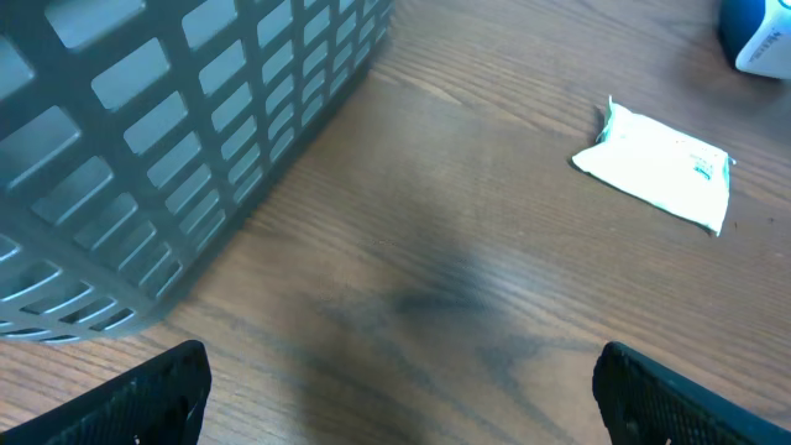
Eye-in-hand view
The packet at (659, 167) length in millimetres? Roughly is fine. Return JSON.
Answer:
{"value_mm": 116}
